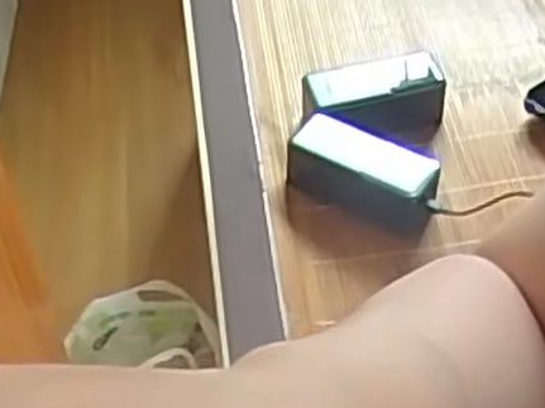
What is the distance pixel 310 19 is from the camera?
977 millimetres

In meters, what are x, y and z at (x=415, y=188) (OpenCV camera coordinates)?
(0.125, -0.013, 0.838)

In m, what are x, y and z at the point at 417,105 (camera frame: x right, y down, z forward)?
(0.137, -0.093, 0.898)

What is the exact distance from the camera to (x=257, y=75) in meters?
0.931

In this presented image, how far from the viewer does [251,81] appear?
92.4 centimetres

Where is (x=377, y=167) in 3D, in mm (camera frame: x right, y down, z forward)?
(92, -32, 842)

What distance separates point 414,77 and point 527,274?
575 mm

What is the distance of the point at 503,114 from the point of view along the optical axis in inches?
35.40

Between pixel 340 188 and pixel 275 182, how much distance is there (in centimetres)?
5.8

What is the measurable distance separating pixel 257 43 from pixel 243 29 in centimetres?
2.1

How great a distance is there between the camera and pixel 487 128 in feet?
2.930

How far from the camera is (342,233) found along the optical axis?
2.691ft

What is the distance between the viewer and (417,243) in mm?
814

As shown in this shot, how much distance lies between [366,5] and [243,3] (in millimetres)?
127

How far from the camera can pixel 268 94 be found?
3.032 feet

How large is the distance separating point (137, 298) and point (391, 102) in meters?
0.372

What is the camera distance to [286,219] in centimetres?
82.8
